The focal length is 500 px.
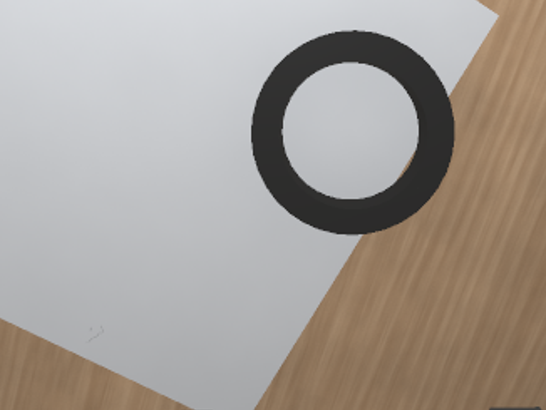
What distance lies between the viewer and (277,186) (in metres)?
0.260

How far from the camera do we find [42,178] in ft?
0.971

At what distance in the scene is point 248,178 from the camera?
0.285 meters

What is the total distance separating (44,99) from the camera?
0.286 meters

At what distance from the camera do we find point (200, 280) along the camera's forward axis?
30.2 centimetres

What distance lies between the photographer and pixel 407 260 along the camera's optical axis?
0.952 ft

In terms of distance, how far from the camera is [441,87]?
24.1 cm

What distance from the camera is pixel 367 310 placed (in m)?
0.300

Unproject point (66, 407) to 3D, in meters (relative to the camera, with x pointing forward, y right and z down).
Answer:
(0.331, -0.123, 0.123)

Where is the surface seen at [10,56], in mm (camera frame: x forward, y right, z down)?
(282, -134, -78)

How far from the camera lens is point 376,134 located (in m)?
0.273

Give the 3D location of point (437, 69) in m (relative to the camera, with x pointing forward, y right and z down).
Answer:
(0.261, 0.091, -0.074)
